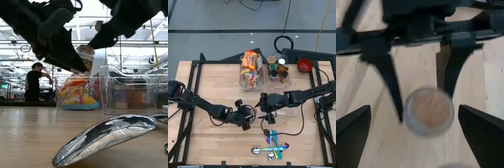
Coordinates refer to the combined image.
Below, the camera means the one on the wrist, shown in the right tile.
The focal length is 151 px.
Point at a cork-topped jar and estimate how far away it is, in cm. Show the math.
Pixel: (429, 111)
Edge pixels: (403, 111), (453, 111)
Size in the image = 453 - 403 = 50 px
True size ≈ 3.9 cm
Distance from the camera = focal length · true size / size in the image = 151 · 3.9 / 50 = 11.8 cm
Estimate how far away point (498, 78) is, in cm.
31.2
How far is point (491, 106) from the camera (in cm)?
27.6
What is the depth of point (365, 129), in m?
0.09
